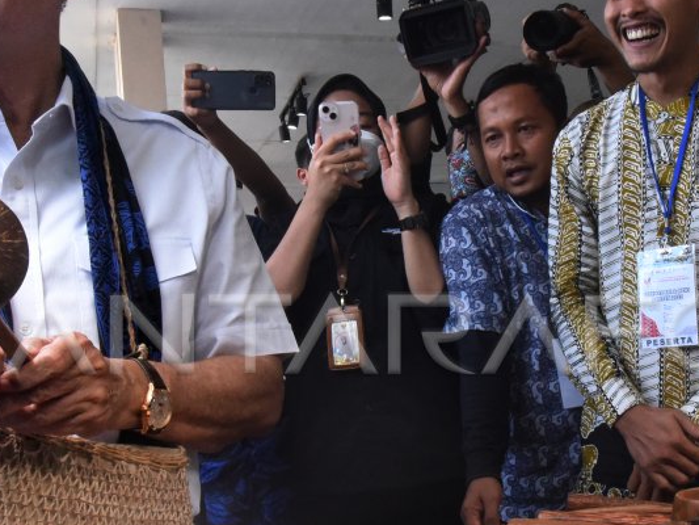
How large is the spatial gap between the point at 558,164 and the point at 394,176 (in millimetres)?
511

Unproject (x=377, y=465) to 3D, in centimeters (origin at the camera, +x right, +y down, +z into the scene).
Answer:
(6, 46, 205)

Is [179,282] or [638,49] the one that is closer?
[179,282]

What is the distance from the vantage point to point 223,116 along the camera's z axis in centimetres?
833

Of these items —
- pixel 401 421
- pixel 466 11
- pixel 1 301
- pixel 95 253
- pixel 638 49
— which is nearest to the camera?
pixel 1 301

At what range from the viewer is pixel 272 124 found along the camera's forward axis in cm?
882

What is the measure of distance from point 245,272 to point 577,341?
74 centimetres

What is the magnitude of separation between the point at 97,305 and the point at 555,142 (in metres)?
1.14

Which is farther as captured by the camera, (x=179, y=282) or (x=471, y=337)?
(x=471, y=337)

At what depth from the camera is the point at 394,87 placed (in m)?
7.69

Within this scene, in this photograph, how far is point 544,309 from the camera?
2.01 meters

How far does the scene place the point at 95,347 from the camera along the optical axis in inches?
39.9

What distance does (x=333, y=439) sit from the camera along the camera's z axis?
82.4 inches

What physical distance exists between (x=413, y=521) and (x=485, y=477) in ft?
0.77

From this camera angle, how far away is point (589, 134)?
1845mm

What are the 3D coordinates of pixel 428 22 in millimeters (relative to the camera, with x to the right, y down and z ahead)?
(221, -646, 2505)

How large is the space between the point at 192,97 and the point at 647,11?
118 centimetres

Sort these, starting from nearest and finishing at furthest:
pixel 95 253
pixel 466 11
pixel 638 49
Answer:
pixel 95 253, pixel 638 49, pixel 466 11

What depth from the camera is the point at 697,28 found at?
1.81 meters

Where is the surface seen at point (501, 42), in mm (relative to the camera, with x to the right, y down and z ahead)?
(1138, -1616, 6722)

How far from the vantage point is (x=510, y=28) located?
6398 millimetres

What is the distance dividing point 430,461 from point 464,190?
0.79m

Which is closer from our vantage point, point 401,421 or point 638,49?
point 638,49
